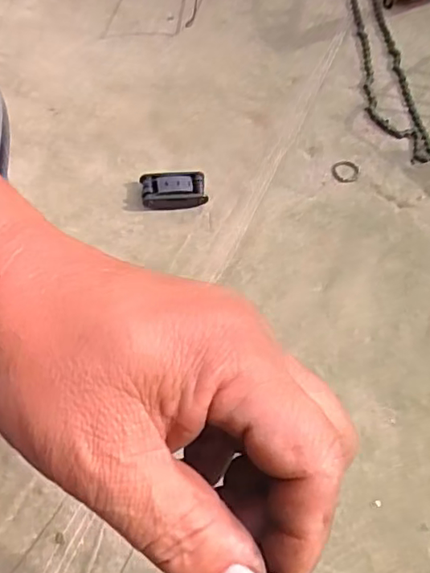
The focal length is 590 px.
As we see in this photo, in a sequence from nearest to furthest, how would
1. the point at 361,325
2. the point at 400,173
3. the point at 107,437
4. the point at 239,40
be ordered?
the point at 107,437, the point at 361,325, the point at 400,173, the point at 239,40

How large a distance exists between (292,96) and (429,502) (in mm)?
566

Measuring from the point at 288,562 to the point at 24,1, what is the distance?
0.98m

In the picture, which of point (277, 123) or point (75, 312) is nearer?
point (75, 312)

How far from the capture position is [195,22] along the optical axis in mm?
907

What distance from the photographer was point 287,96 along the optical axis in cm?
86.2

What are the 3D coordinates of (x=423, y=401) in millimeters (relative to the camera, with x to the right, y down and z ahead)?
(242, 134, 696)

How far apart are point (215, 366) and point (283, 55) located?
0.82 meters

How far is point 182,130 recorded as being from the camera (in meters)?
0.84

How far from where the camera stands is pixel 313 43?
0.90 meters

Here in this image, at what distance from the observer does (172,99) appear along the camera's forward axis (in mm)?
861

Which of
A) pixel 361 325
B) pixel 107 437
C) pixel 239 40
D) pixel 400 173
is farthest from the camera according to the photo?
pixel 239 40

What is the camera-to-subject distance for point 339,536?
62.9 cm

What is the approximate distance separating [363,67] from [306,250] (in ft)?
1.03

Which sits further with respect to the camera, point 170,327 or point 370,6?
point 370,6

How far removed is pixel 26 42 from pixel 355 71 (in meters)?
0.49

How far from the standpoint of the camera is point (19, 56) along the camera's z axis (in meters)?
0.87

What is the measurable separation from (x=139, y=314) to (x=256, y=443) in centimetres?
4.8

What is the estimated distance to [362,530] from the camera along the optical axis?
63.2 centimetres

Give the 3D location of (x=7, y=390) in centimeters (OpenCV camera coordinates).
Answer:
(-5.6, 2.8, 15.8)

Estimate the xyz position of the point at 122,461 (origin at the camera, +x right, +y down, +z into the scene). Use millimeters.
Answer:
(-24, 46, 153)

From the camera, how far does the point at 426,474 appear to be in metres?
0.66

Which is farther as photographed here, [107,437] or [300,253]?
[300,253]
